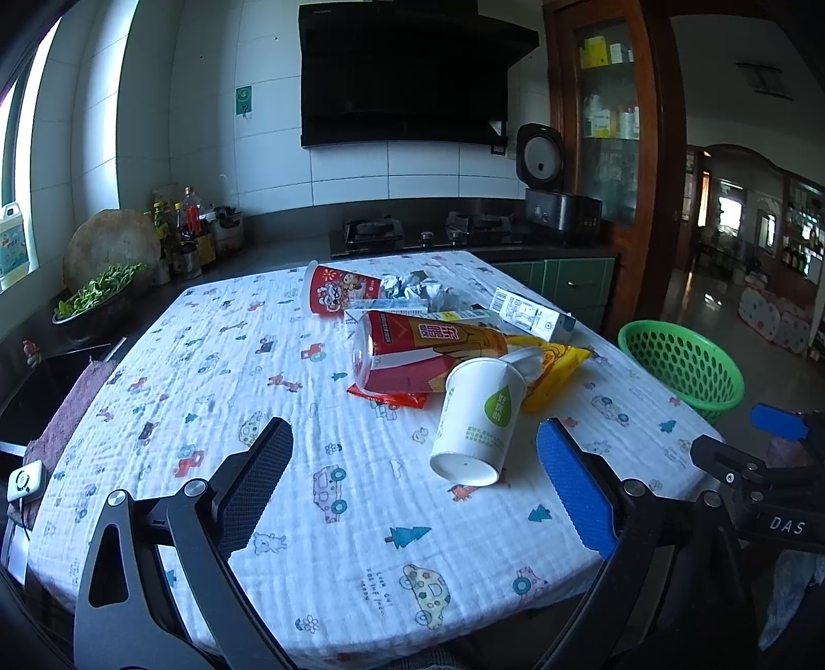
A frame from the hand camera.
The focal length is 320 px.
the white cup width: 5.8cm.
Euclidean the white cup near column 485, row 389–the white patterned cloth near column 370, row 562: 14.9cm.
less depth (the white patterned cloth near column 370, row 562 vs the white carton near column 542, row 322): The white patterned cloth.
